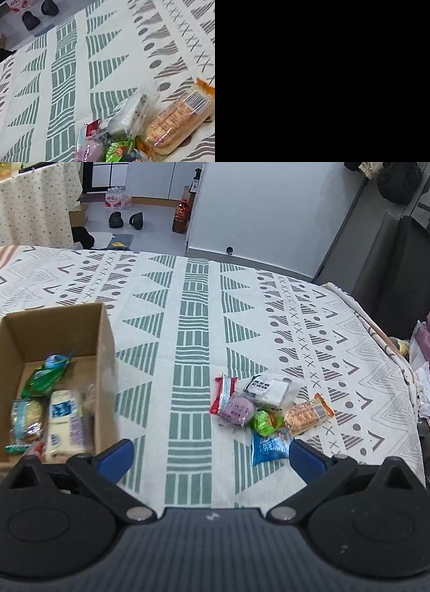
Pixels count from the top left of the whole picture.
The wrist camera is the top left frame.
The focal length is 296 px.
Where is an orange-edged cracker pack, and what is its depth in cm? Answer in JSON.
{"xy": [177, 118], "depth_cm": 30.0}
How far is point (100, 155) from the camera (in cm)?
31.6
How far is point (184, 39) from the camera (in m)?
0.418
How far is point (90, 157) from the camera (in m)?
0.310
